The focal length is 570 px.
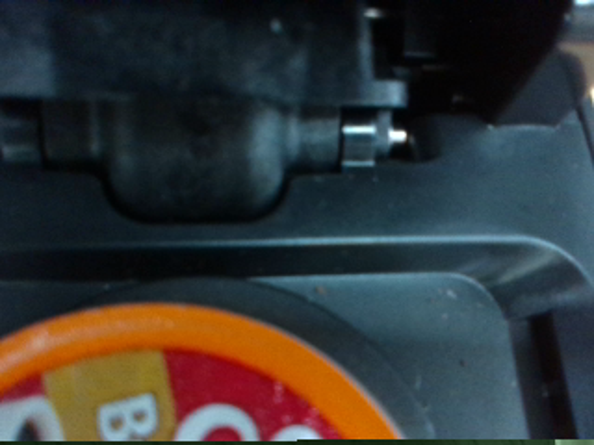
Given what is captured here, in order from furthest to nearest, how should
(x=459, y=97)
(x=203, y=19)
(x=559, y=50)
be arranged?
(x=459, y=97)
(x=559, y=50)
(x=203, y=19)

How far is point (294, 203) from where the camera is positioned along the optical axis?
0.074m

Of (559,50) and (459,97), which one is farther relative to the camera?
(459,97)

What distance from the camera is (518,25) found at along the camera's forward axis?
0.239ft

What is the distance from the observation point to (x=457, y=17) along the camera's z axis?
0.087 meters

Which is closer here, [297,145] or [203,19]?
[203,19]

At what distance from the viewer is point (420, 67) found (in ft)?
0.302

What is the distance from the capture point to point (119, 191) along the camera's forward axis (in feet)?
0.233

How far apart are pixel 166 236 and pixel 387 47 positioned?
4.7 centimetres

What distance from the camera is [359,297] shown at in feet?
0.264

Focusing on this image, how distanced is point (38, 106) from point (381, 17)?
5.3 centimetres

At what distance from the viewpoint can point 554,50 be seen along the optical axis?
6.8 cm

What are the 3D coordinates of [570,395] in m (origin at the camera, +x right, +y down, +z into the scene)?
(0.034, 0.023, 0.074)

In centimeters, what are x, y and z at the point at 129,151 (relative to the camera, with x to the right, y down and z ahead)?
(-2.1, -0.9, 6.9)

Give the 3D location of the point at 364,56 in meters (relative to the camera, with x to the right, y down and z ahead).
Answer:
(0.005, -0.014, 0.047)

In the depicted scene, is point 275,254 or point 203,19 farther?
point 275,254

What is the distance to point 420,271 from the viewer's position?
82 millimetres

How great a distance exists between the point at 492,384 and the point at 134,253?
0.051 meters

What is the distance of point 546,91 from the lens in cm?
7.6

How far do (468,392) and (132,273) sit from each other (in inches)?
1.88

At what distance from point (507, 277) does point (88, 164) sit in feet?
0.194

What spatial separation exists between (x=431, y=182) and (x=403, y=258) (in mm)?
11

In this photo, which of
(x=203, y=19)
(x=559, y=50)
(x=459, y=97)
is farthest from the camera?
(x=459, y=97)
